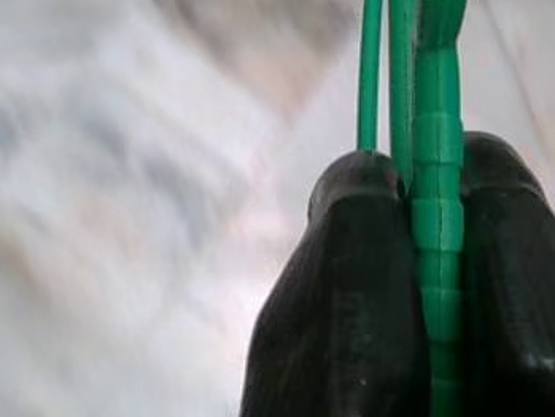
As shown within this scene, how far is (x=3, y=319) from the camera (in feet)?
2.504

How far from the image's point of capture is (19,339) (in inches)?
29.61

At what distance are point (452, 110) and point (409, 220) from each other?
0.53 inches

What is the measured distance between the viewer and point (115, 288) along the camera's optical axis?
781 millimetres

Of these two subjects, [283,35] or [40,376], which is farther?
[283,35]

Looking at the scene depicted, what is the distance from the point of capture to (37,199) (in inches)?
32.67

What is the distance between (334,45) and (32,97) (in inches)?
17.10

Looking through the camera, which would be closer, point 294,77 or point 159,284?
point 159,284

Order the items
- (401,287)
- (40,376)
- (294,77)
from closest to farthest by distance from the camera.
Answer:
1. (401,287)
2. (40,376)
3. (294,77)

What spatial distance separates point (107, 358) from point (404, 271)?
73.0cm

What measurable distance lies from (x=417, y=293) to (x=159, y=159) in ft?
2.690

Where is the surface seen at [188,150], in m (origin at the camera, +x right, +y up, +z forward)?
(-0.117, 0.078, 0.868)

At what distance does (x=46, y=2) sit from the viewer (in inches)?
37.80

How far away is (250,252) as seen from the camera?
31.89 inches

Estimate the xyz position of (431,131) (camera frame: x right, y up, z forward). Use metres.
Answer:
(0.017, 0.009, 0.071)

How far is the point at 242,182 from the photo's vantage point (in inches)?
33.60

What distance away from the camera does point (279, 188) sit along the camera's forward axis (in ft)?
2.796

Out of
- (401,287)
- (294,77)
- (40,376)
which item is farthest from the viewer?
(294,77)

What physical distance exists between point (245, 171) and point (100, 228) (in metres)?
0.196

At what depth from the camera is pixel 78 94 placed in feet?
2.940

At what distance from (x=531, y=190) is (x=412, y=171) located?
14mm

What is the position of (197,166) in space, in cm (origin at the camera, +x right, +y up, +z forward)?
(-10.3, 5.6, 85.8)

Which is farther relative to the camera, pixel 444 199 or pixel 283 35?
pixel 283 35
